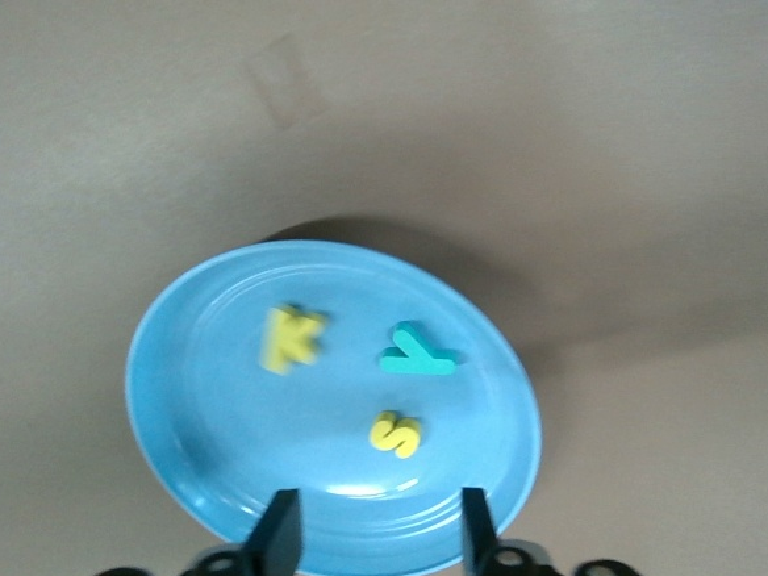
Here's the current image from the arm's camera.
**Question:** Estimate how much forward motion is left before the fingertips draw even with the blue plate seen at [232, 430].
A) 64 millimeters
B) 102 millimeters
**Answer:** B

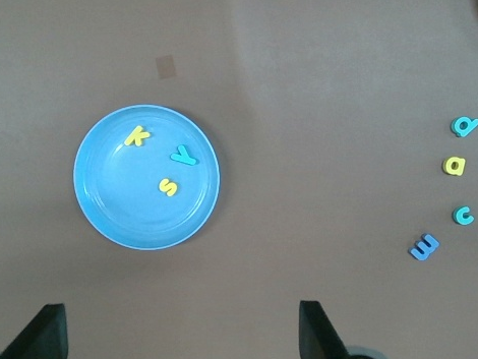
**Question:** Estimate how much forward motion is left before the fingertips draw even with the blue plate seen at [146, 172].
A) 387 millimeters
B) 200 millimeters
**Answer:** A

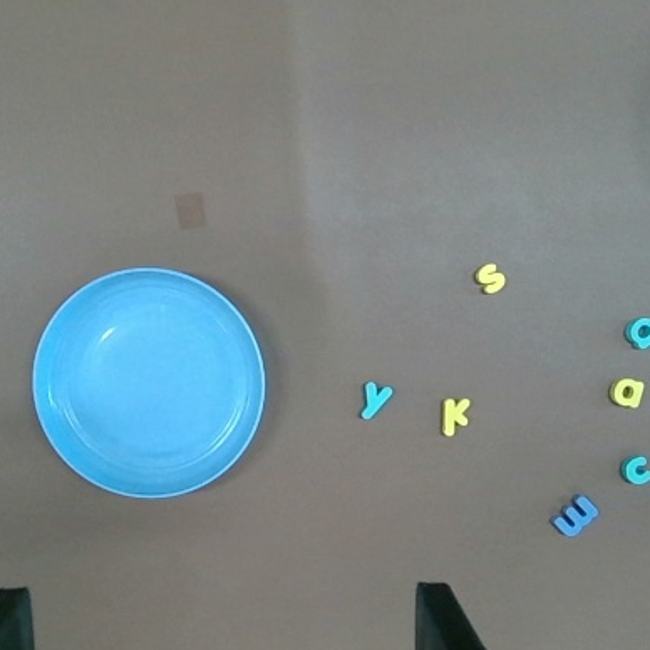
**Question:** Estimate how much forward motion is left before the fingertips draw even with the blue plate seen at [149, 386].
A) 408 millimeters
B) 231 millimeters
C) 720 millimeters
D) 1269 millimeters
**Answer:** A

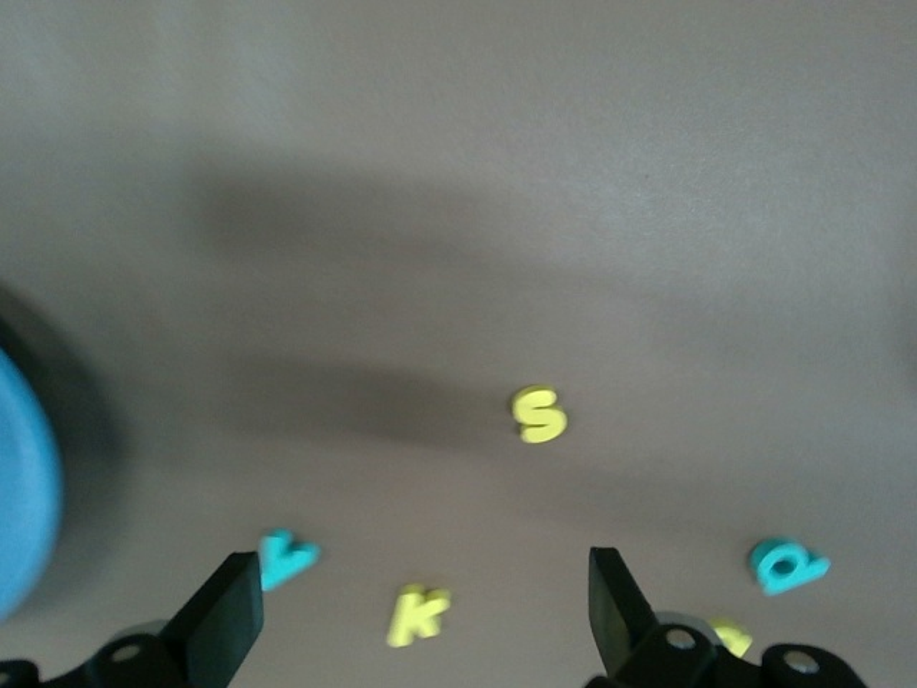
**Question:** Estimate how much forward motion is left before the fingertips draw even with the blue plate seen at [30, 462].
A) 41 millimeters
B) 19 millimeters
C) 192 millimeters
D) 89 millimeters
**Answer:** D

